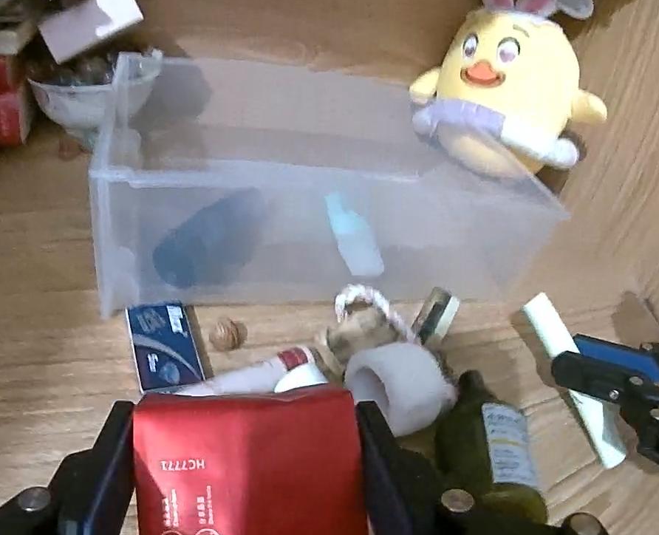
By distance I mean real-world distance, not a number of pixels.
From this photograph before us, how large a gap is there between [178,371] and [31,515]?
0.12 meters

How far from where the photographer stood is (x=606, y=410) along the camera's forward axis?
0.21 metres

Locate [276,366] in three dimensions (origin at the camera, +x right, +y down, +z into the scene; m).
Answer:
(-0.021, 0.040, 0.183)

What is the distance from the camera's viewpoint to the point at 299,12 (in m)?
0.39

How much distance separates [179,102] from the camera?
28.6cm

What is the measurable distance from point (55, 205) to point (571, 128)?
1.637ft

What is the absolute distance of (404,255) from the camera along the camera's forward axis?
0.760 ft

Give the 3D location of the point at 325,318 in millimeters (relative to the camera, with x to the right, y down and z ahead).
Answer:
(-2, 26, 233)

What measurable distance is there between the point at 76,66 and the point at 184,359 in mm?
238

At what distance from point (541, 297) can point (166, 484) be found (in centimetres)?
21.3

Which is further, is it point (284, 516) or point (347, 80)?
point (347, 80)

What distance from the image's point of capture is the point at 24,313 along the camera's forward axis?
17.8 cm

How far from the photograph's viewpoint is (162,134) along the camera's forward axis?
0.30 m

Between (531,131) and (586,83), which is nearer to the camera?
(531,131)

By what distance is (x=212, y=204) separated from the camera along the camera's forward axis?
0.564 feet

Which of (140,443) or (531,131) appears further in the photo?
(531,131)

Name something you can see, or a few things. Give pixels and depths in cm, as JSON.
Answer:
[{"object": "walnut", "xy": [230, 334], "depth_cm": 20.0}, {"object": "small light blue bottle", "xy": [355, 238], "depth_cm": 21.2}, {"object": "yellow plush chick", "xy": [507, 108], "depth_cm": 37.5}, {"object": "blue card box", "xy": [167, 345], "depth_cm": 18.4}]

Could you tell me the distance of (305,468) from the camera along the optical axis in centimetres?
9.6
